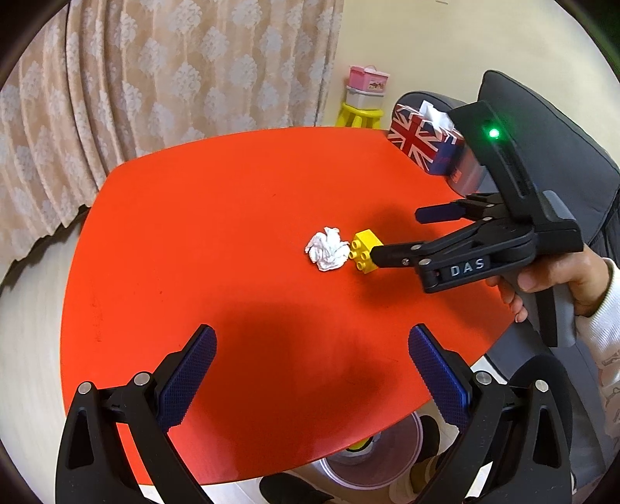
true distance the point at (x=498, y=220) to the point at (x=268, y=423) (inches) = 8.7
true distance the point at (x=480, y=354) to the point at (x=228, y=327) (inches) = 10.2
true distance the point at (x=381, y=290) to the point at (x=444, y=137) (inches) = 13.3
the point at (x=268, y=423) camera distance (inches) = 5.8
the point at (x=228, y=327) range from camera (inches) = 7.5
